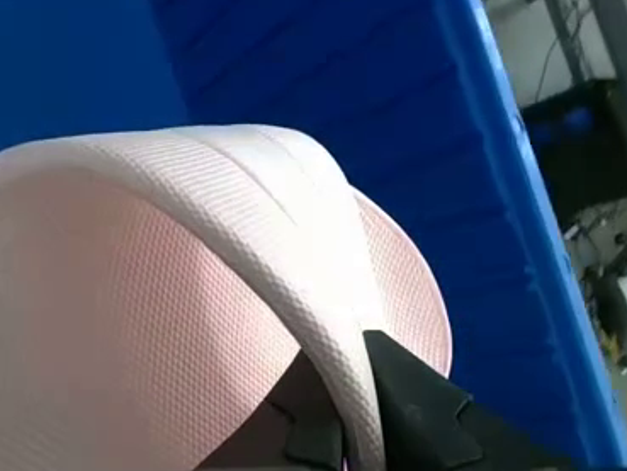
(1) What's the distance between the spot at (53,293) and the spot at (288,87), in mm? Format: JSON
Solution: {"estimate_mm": 217}
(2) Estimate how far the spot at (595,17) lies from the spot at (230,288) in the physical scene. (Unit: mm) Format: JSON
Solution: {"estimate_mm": 2870}
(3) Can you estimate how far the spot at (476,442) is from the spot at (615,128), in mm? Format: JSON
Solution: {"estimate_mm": 2478}
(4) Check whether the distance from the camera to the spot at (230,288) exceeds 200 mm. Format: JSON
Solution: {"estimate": false}
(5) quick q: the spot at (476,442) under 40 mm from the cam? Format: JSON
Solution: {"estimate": false}
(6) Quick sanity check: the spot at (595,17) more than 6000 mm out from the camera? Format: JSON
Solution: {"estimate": false}
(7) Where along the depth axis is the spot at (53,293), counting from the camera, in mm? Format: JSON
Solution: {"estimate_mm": 119}
